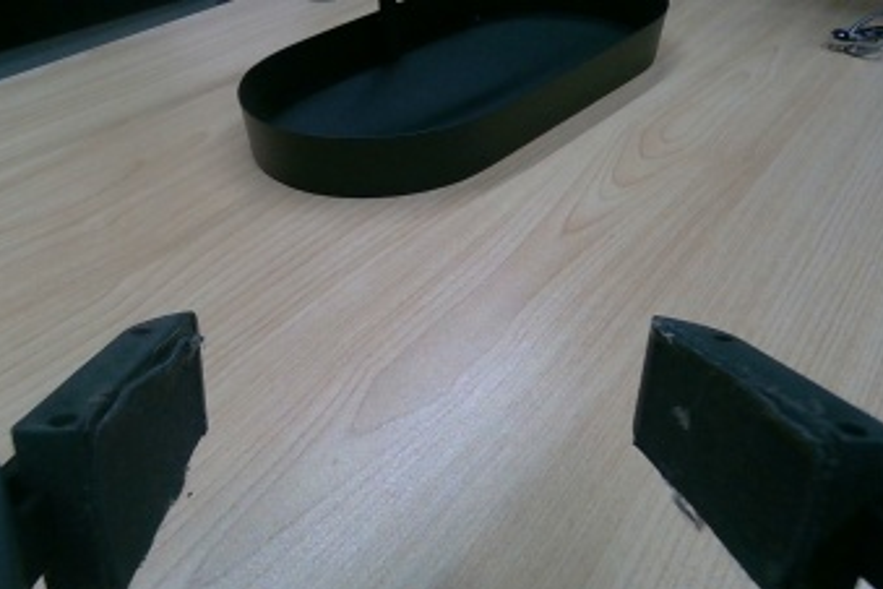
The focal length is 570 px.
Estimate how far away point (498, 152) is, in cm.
27.6
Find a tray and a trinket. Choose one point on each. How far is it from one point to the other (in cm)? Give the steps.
Tray: at (438, 157), depth ≈ 25.9 cm
Trinket: at (873, 29), depth ≈ 35.0 cm
Difference across the image ≈ 30.1 cm
Depth difference = 35.0 - 25.9 = 9.1 cm
Total distance = √(difference across the image² + depth difference²) = √(30.1² + 9.1²) = 31.4 cm
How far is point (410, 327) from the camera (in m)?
0.203
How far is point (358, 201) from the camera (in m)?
0.267
